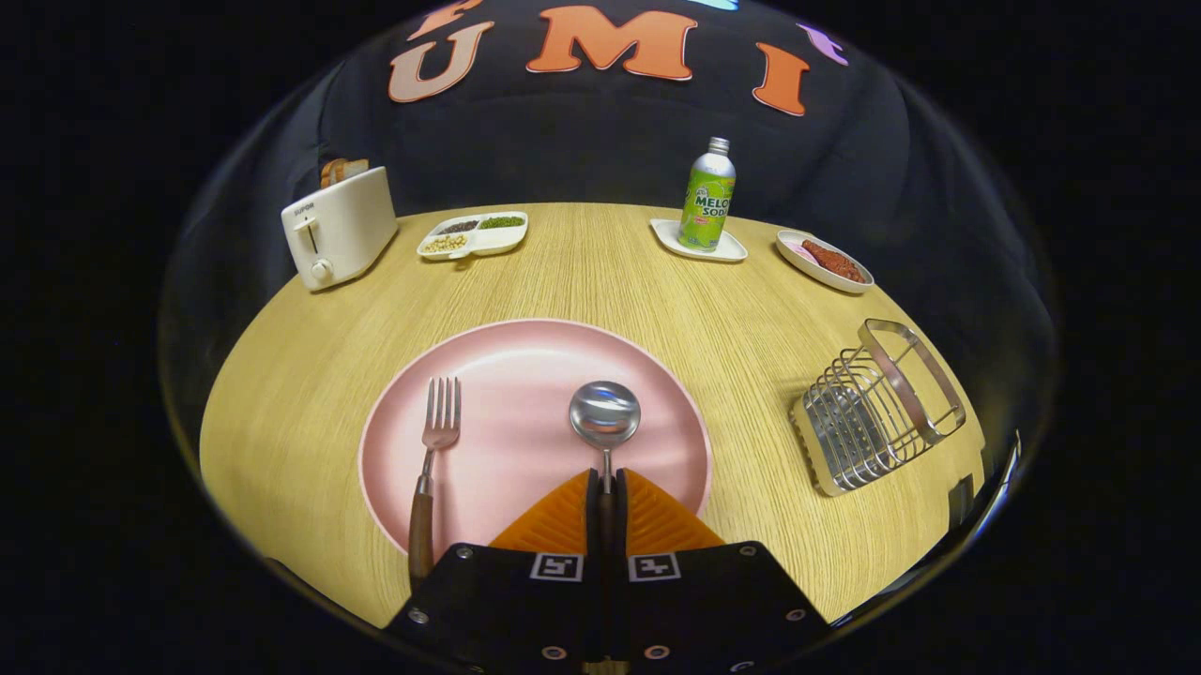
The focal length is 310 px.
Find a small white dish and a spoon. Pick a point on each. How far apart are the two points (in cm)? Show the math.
Small white dish: at (732, 251), depth: about 41.5 cm
Spoon: at (606, 411), depth: about 17.7 cm
Offset across the image: about 28.4 cm
Depth offset = 41.5 - 17.7 = 23.8 cm
Total distance = sqrt(offset across the image^2 + depth offset^2) = sqrt(28.4^2 + 23.8^2) = 37.1 cm
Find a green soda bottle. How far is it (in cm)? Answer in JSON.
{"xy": [710, 179], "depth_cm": 31.6}
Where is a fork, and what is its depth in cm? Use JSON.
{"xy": [439, 434], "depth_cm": 16.7}
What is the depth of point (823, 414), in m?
0.182
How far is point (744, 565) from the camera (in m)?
0.056
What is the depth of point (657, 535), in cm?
8.4
